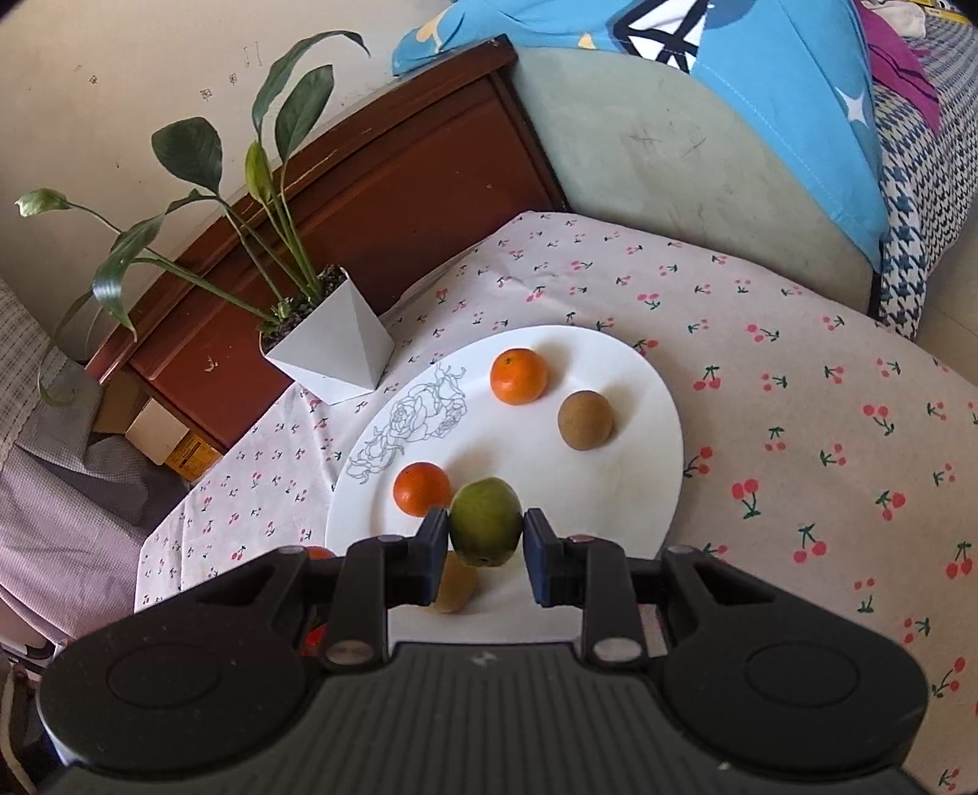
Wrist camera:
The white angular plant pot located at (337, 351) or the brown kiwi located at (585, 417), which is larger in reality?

The white angular plant pot

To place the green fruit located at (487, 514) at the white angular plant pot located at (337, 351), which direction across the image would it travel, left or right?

Left

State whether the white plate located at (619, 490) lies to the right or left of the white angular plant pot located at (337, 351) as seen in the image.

Right

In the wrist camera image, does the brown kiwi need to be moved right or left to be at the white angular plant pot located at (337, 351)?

Left

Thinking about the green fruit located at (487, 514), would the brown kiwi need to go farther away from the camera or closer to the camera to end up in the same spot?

Closer

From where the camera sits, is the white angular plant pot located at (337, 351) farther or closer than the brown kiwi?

Farther

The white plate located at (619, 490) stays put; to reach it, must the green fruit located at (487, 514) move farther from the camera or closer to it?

Farther

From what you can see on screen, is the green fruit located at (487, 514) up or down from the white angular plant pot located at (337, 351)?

Down

